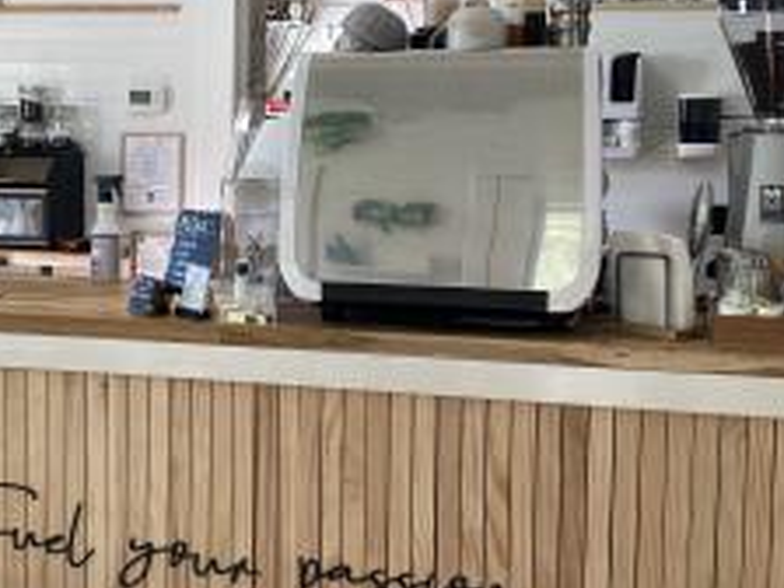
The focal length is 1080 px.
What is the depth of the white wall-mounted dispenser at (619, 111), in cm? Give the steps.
Edges: (623, 51), (621, 159)
Actual size ≈ 35.8 cm
Size in the image = √((623 − 621)² + (159 − 51)²) = 108 px
Distance from the camera = focal length × actual size / size in the image = 1080 × 35.8 / 108 = 358.0 cm
